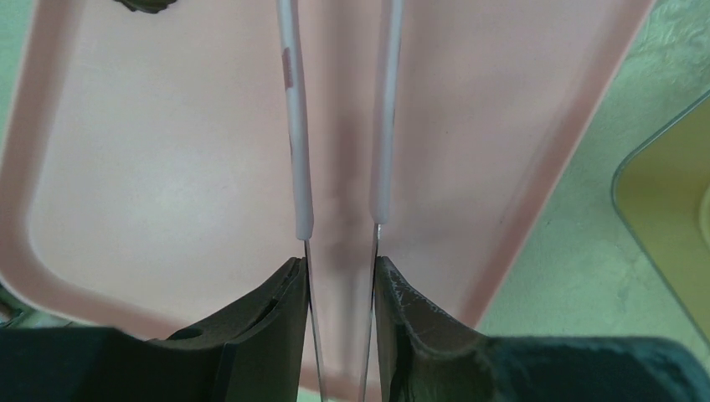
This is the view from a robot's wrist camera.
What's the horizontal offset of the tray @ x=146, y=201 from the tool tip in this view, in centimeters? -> Should be 8.9 cm to the left.
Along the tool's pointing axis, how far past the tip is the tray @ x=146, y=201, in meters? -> It's 0.029 m.
